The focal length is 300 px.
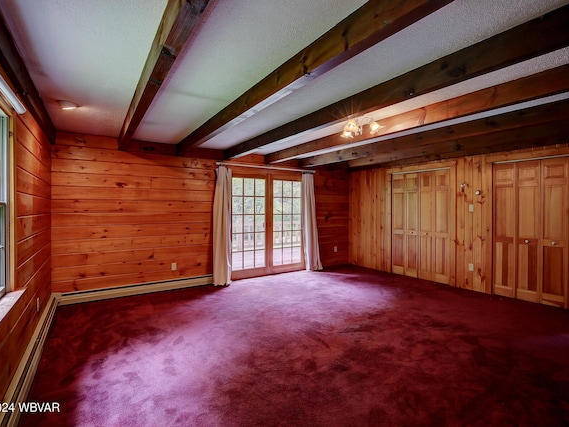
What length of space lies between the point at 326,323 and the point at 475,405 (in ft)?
5.41

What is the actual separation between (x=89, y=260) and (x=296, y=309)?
2.95 meters

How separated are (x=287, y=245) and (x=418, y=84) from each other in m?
4.33

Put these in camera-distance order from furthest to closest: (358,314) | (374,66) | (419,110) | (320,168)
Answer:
(320,168) → (358,314) → (419,110) → (374,66)

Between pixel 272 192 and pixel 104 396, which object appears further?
pixel 272 192

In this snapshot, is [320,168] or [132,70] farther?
[320,168]

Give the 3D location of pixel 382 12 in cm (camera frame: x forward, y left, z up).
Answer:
(134, -45, 91)

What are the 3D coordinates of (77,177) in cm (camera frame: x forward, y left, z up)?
(419, 281, 49)

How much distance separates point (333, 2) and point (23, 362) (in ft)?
10.2

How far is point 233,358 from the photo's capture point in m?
2.65

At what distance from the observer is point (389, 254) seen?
598 cm

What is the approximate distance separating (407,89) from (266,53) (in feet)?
3.42

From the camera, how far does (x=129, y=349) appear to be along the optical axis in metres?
2.84

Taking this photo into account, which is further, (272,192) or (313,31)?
(272,192)

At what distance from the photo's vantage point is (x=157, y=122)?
3556 mm

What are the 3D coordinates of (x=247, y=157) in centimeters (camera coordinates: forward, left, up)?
(542, 66, 101)

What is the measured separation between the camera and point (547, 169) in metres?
3.83

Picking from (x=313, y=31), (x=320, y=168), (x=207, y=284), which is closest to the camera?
(x=313, y=31)

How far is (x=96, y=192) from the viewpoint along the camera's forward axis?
430cm

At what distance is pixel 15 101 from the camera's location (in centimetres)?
194

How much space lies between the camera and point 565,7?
4.63 ft

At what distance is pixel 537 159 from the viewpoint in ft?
12.8

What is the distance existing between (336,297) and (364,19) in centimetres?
368
